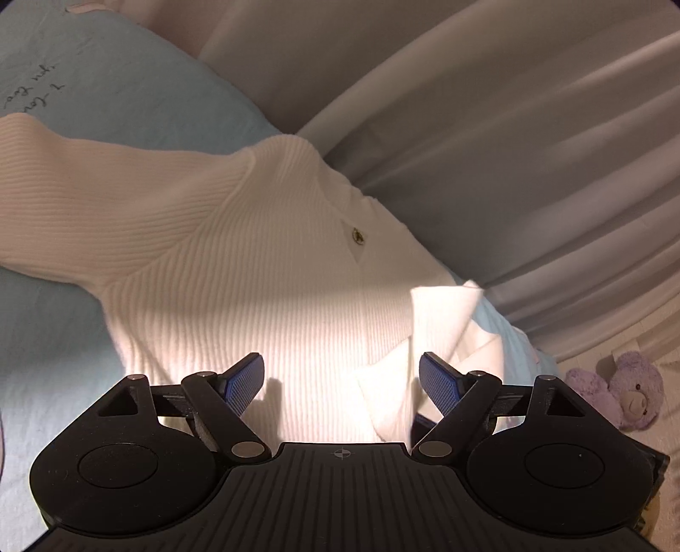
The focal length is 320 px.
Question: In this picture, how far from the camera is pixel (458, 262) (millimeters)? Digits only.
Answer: 569

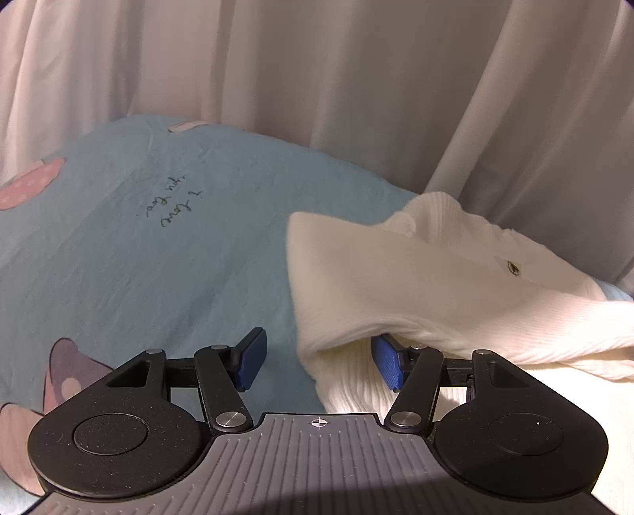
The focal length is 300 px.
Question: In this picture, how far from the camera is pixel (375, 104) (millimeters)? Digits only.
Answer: 338

